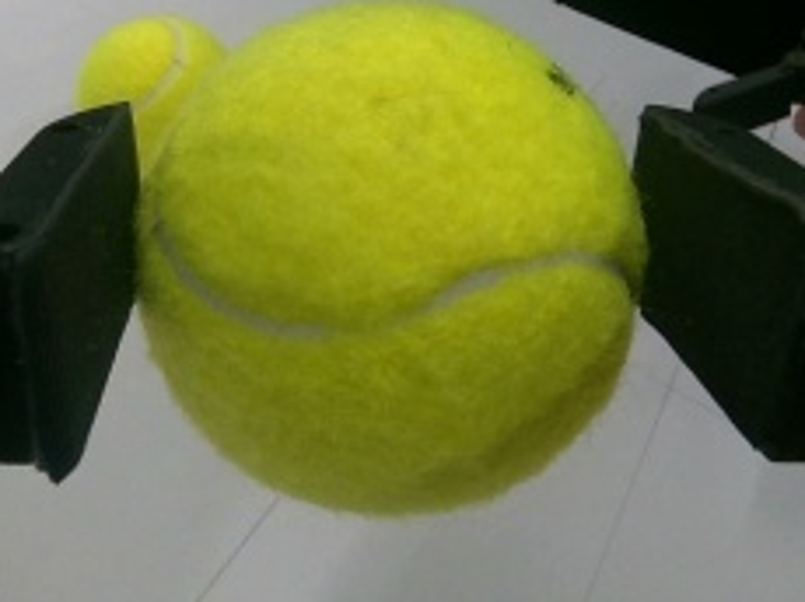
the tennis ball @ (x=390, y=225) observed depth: 86 mm
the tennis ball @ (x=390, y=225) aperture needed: 67 mm
